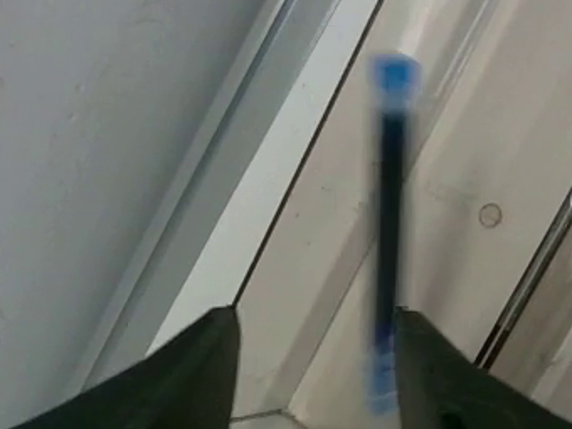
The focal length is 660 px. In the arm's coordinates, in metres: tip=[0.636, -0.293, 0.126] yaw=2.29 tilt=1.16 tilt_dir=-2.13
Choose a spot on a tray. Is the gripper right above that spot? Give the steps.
Tray: pixel (556, 90)
Going straight down, the gripper lands at: (474, 340)
Offset right in the picture ≈ 0.036 m
Offset up in the picture ≈ 0.082 m
Picture right, in the arm's axes = (cos(yaw), sin(yaw)) = (cos(2.29), sin(2.29)) = (-0.659, 0.752)
Picture up, in the arm's axes = (-sin(yaw), cos(yaw)) = (-0.752, -0.659)
Move = offset right * picture right + offset up * picture up = 0.036 * (-0.659, 0.752) + 0.082 * (-0.752, -0.659) = (-0.085, -0.027) m
Target = tip + move = (0.636, -0.293) + (-0.085, -0.027) = (0.551, -0.320) m
Distance to move = sqrt((-0.085)^2 + (-0.027)^2) = 0.089 m
Lined up (within 0.02 m)? 0.089 >= 0.02, so no
